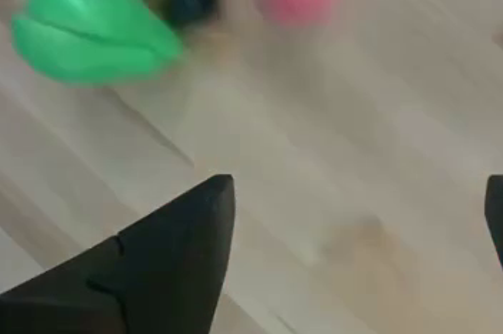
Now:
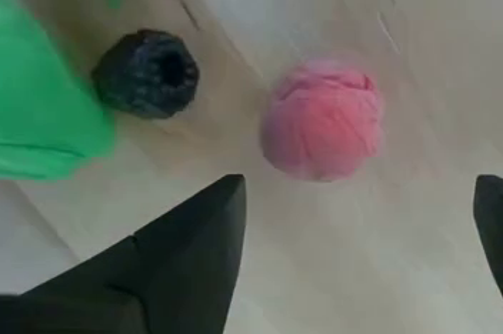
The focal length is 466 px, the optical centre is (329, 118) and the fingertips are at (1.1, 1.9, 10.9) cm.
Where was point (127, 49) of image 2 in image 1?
out of view
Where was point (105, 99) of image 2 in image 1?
[172, 21]
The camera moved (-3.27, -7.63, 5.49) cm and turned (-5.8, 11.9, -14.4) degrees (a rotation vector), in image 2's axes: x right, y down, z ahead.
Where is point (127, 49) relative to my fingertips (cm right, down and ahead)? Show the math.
In image 1: out of view, so can't triangulate
Estimated depth ≈ 11.3 cm
Right of the camera = (x - centre x) × depth / focal length = (127 - 329) × 11.3 / 466 = -4.9 cm
Down from the camera = (y - centre y) × depth / focal length = (49 - 118) × 11.3 / 466 = -1.7 cm
From the fingertips = (right, down, depth) - fingertips = (-4.9, -1.7, 11.3) - (1.1, 1.9, 10.9) = (-6.0, -3.6, 0.4) cm
Would closing now pinch that exact spot? no
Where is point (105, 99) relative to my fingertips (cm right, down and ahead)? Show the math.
In image 1: (172, 21)
Lens distortion: small
Without the rotation = (172, 21) rotated by (5.8, -11.9, 14.4) degrees = (89, -95)
Parallax in y = -95 - 99 = -194 px
Pixels from centre = -95 - 118 = -213 px
Depth = (focal length × move down - pixels from centre × move ahead) / parallax = (466 × (-7.63) - (-213) × 5.49) / (-194) = (-3555.58 - (-1169.37)) / (-194) = -2386.21 / (-194) = 12.3 cm
Right of the camera = (x - centre x) × depth / focal length = (105 - 329) × 12.3 / 466 = -5.9 cm
Down from the camera = (y - centre y) × depth / focal length = (99 - 118) × 12.3 / 466 = -0.5 cm
From the fingertips = (right, down, depth) - fingertips = (-5.9, -0.5, 12.3) - (1.1, 1.9, 10.9) = (-7.0, -2.4, 1.4) cm
Would closing now pinch that exact spot? no
